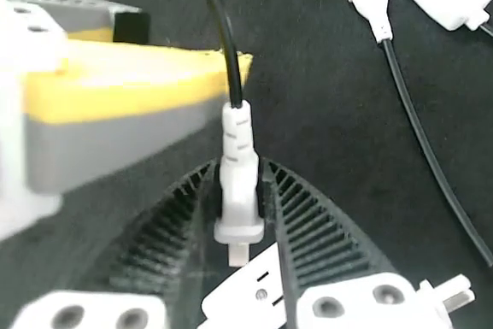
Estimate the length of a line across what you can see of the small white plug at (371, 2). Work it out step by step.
Real size ≈ 2.1 cm
Edges: (353, 4), (387, 1)
Size in pixels = sqrt((387 - 353)^2 + (4 - 1)^2) = 34 px
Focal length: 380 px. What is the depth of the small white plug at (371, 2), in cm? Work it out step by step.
Depth = focal length * real size / size in pixels = 380 * 2.1 / 34 = 23.5 cm
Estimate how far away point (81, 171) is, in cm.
8.1
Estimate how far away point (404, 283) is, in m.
0.081
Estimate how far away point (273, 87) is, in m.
0.229
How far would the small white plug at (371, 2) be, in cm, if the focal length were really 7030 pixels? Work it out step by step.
Depth = focal length * real size / size in pixels = 7030 * 2.1 / 34 = 434.2 cm
